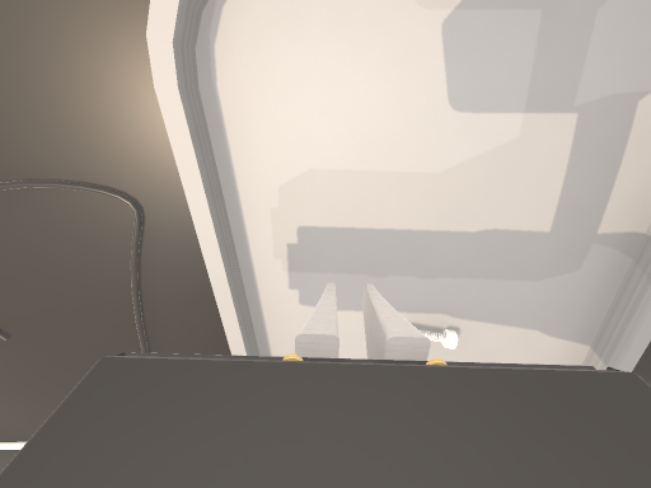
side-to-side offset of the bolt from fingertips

Estimate: 0.052 m to the right.

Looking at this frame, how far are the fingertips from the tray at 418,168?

Looks like 0.059 m.

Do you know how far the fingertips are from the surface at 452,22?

About 0.102 m from the surface at 452,22.

